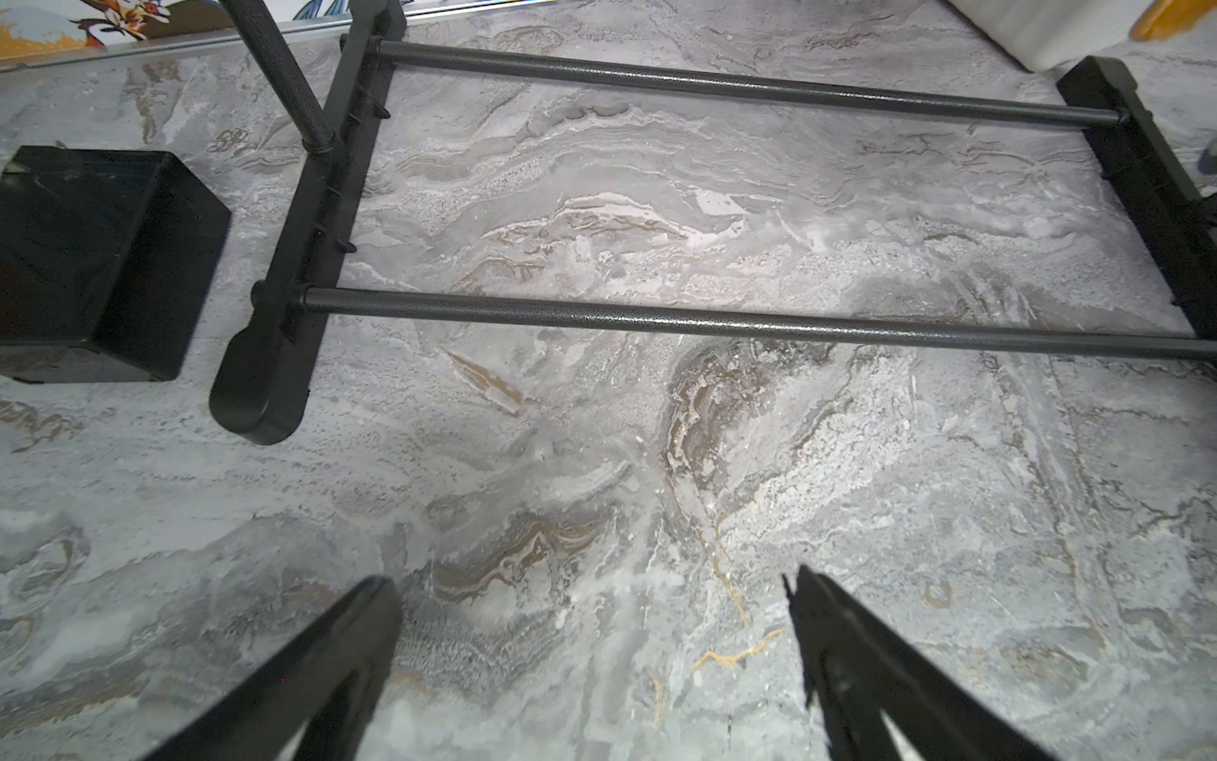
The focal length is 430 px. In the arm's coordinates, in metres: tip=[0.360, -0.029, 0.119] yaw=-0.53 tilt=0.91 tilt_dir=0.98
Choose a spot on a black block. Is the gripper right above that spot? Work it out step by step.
Black block: at (100, 265)
Going straight down, the gripper lands at: (583, 588)
Offset right in the image ≈ -0.216 m
Offset up in the image ≈ 0.121 m
Image right, in the arm's axes = (cos(yaw), sin(yaw)) = (cos(-0.53), sin(-0.53)) = (0.863, -0.506)
Image up, in the arm's axes = (-sin(yaw), cos(yaw)) = (0.506, 0.863)
Move = offset right × image right + offset up × image up = -0.216 × (0.863, -0.506) + 0.121 × (0.506, 0.863) = (-0.125, 0.214) m
Target = tip + move = (0.360, -0.029) + (-0.125, 0.214) = (0.235, 0.185) m
Length of the move = √((-0.125)² + 0.214²) = 0.248 m
Lined up (within 0.02 m)? 0.248 ≥ 0.02, so no
